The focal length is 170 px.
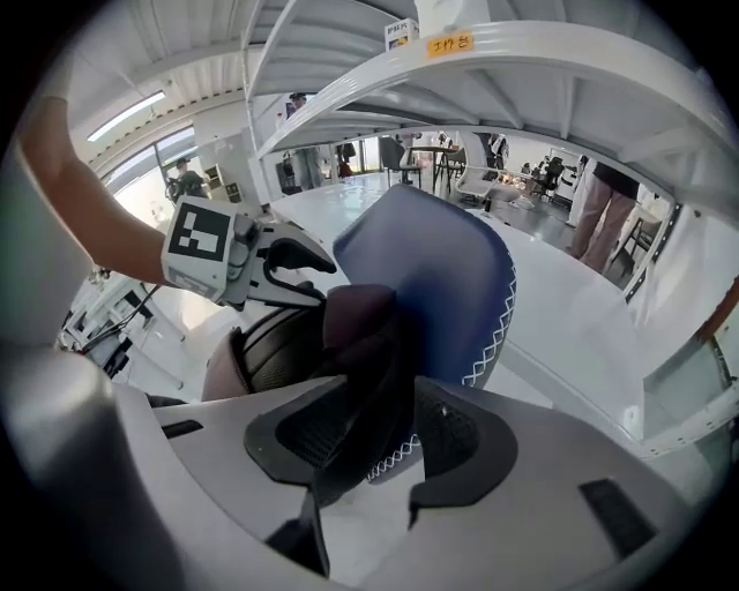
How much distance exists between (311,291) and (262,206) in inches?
164.89

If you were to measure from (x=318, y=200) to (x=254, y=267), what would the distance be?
1.058m

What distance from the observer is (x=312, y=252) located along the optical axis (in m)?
0.219

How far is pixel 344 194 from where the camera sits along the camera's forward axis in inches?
41.66

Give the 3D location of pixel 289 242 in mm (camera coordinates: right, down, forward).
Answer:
(-110, -65, 202)

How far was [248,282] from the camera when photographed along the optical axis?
161mm

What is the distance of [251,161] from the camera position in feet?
8.370

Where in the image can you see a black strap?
(367, 393)

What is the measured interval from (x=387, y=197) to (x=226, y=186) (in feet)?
13.704

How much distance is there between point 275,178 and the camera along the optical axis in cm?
303.2

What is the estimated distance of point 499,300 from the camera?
0.107 meters

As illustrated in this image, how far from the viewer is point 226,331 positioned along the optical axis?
1.088 meters

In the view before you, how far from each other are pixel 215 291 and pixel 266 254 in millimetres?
71

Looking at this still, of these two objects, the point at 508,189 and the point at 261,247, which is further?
the point at 508,189

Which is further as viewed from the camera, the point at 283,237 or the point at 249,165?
the point at 249,165

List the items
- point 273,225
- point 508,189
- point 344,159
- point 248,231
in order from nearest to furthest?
point 248,231 → point 273,225 → point 508,189 → point 344,159

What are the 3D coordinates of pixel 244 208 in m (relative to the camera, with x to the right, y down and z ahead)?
(-2.726, -1.769, 2.872)

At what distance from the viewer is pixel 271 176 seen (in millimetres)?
2963
